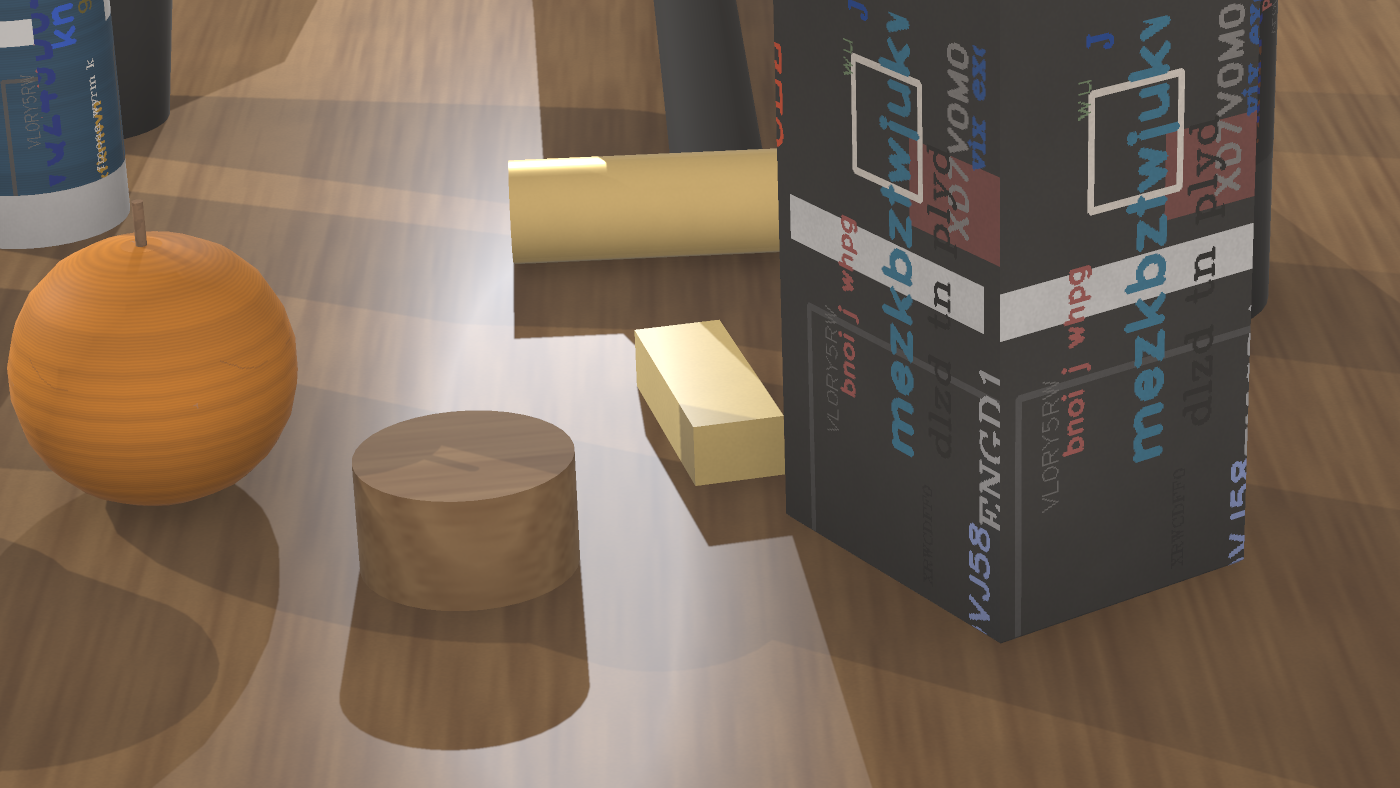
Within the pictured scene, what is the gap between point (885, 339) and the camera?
0.738m

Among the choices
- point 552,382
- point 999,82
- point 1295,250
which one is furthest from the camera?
point 1295,250

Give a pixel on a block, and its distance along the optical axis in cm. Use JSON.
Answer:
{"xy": [709, 403], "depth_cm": 81.2}

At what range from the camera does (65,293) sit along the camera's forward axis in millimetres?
780

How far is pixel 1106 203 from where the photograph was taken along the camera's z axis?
2.320 feet

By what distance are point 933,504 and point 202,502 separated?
17.3cm

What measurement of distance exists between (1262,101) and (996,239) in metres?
0.190

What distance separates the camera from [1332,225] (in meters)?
0.943

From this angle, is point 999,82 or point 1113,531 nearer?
point 999,82

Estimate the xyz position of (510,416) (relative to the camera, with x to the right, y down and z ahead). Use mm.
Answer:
(-41, 5, 782)

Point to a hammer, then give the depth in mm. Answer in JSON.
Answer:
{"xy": [673, 189], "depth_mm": 922}

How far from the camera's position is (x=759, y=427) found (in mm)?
804

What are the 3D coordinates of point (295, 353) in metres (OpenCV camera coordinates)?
(-0.090, -0.009, 0.803)

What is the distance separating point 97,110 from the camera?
3.136 feet

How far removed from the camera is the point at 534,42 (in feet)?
3.642

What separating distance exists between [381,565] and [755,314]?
0.173 meters

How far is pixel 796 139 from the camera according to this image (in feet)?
2.455

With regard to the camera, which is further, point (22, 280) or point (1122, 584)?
point (22, 280)

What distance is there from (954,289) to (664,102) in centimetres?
31.1
